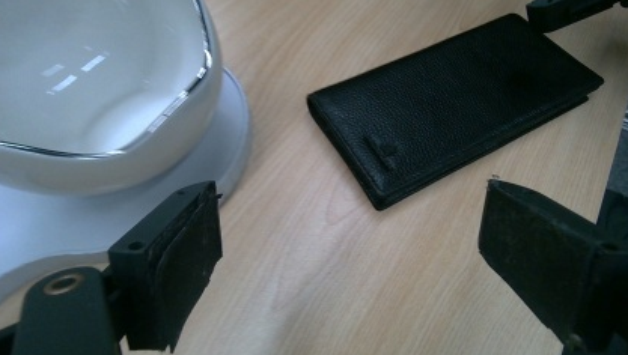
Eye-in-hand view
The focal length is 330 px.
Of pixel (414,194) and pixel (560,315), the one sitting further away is pixel (414,194).
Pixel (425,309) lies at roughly 0.169m from the camera.
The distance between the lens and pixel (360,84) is 0.226m.
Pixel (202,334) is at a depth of 0.165m.
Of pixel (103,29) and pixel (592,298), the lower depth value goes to pixel (592,298).
